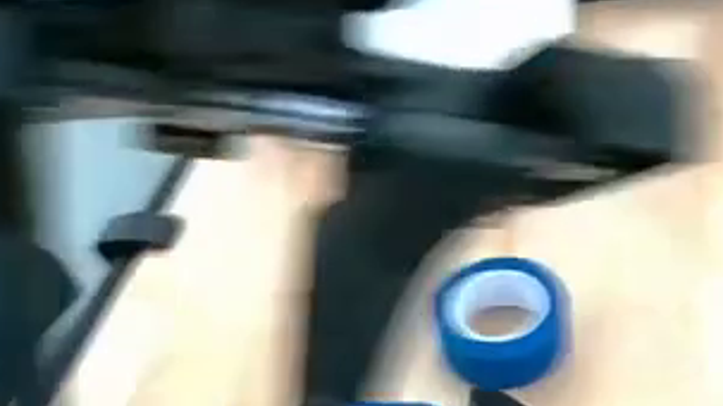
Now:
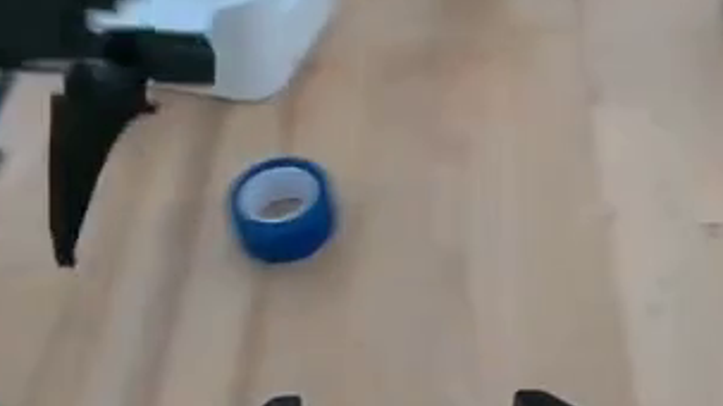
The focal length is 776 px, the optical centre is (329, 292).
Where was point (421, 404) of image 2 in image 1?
out of view
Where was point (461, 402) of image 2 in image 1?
out of view
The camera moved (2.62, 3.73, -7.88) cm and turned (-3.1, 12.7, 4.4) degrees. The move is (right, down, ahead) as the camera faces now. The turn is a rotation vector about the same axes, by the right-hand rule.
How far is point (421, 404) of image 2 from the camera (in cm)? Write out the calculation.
Same point in image 1: out of view, so can't triangulate
Estimated depth ≈ 37.3 cm
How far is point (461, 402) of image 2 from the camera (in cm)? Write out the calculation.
Same point in image 1: out of view, so can't triangulate
Estimated depth ≈ 37.1 cm
